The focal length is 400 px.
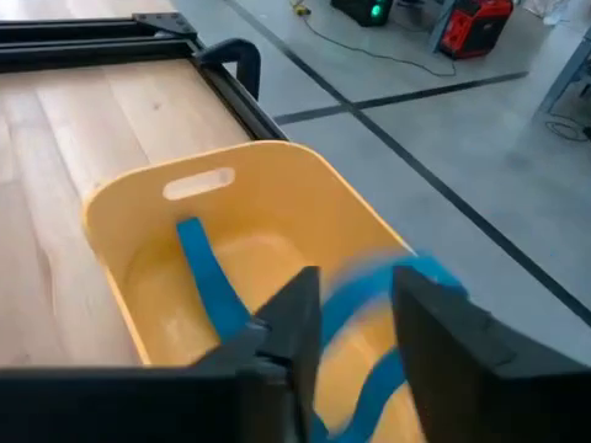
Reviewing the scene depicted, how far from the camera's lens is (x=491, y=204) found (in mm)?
1757

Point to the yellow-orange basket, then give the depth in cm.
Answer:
[241, 246], 29.4 cm

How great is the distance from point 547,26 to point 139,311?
4.899 meters

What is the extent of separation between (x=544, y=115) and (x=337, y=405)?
2882mm

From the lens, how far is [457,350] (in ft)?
0.212

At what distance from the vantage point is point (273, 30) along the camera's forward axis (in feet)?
8.944

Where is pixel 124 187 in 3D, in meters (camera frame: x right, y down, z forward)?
(-0.093, -0.019, 0.222)

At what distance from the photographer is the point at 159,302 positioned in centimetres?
25.5

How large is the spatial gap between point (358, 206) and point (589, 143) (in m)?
2.754

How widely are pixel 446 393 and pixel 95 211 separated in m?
0.193

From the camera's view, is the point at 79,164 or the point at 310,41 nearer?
the point at 79,164

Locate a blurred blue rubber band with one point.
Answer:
[351,293]

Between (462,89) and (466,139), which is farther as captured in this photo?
(462,89)

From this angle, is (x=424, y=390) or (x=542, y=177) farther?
(x=542, y=177)

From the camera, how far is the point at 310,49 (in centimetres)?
259.9

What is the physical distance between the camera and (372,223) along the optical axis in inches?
9.12

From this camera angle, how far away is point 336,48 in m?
2.681

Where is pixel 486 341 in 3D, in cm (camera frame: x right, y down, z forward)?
(3.1, 2.0, 6.4)

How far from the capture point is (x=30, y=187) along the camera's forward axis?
310mm
